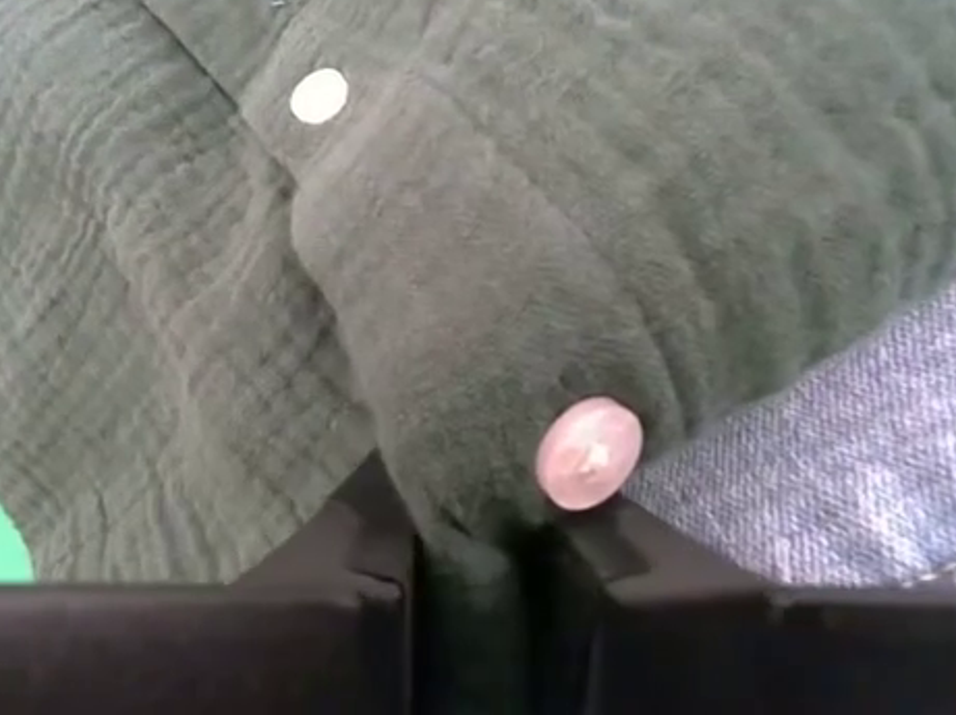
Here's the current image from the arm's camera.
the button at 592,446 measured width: 1.3 cm
